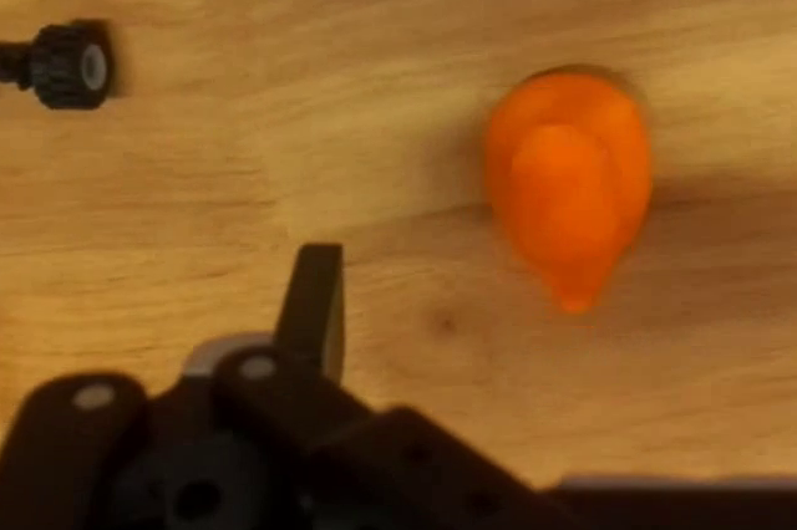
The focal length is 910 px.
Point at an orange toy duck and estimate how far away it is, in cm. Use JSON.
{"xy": [567, 177], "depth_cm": 19.6}
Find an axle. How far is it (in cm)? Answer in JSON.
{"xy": [3, 65], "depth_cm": 22.1}
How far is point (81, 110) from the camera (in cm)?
24.0
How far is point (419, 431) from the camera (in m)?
0.10
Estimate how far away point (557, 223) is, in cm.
20.1
